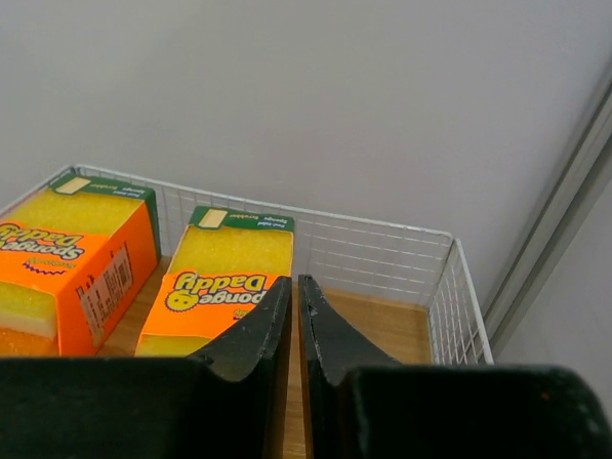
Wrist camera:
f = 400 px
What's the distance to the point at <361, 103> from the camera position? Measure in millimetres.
354 mm

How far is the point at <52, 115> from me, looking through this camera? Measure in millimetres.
389 mm

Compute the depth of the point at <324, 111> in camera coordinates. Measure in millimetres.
361 mm

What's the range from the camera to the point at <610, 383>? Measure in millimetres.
298 mm

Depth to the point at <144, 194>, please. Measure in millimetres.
292 mm

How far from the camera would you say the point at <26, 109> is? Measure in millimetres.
388 mm

